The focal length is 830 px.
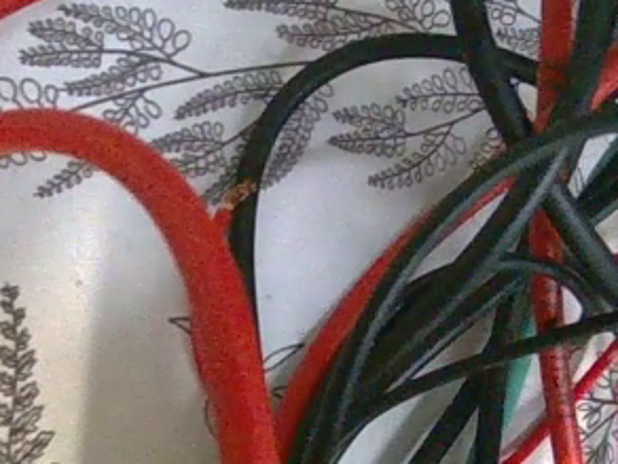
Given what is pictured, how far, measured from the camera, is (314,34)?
11.0 centimetres

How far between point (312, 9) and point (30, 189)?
1.78 inches

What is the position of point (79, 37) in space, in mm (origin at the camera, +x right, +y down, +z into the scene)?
(-26, -22, 93)

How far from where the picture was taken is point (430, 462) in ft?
0.35

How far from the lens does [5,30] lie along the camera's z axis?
0.292 ft

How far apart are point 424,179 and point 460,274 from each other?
29mm

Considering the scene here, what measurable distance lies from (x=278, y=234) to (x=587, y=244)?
0.120 feet

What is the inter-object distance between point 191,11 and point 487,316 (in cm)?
5.4

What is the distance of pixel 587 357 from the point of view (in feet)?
0.41

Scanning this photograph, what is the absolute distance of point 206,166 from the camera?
3.94 inches

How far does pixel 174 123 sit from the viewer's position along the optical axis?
9.8 cm

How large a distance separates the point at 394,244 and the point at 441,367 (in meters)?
0.02

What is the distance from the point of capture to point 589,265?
0.324 ft

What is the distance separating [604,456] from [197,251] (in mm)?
94

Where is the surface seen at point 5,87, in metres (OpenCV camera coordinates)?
(-0.033, -0.016, 0.089)

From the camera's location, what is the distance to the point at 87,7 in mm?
94

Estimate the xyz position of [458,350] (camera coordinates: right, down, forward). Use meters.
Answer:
(0.020, 0.016, 0.110)

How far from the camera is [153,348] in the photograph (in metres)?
0.09
